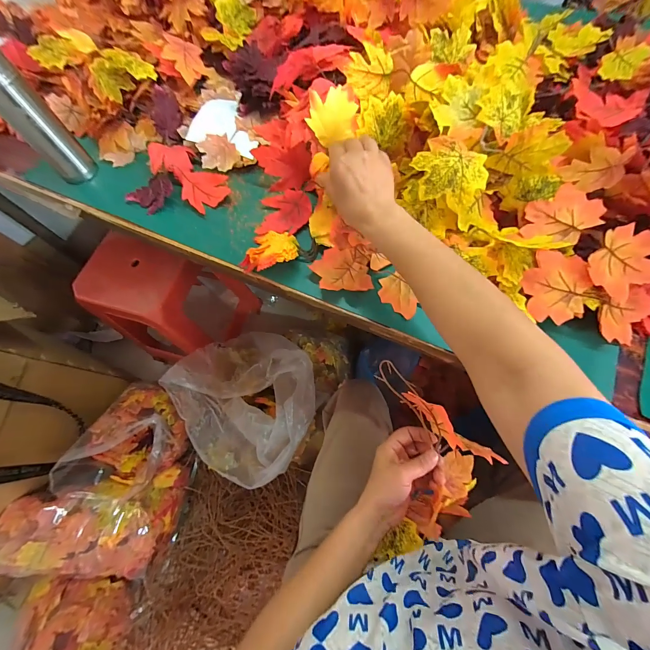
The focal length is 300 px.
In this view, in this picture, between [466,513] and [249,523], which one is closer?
[466,513]

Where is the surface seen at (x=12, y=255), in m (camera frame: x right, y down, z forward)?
(-1.036, -0.230, 0.989)

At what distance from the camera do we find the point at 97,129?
0.567 m

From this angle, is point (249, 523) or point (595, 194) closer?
point (595, 194)

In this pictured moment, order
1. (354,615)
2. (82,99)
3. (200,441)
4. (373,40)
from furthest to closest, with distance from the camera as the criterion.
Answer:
(200,441) → (82,99) → (373,40) → (354,615)

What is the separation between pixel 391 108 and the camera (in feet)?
1.366

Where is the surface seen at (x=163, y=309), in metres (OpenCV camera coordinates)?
(-0.419, -0.040, 0.775)

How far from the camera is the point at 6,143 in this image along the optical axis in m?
0.679

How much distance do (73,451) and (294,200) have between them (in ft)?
2.740

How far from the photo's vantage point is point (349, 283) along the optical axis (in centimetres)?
44.3

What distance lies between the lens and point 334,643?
0.812ft

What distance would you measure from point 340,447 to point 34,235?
1252mm

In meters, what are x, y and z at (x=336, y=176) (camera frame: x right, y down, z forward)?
(0.014, -0.180, 0.362)

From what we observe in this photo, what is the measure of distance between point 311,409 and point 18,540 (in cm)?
77.8

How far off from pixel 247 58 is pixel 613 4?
0.946 m

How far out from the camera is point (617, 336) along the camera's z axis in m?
0.382

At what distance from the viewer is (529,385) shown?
236mm

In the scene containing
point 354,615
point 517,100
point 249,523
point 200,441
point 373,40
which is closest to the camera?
point 354,615

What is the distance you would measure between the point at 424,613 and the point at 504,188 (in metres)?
0.508

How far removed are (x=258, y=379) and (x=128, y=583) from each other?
70.7cm

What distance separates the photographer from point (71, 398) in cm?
104.3

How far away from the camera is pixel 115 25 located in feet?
2.097

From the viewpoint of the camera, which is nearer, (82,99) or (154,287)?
(82,99)
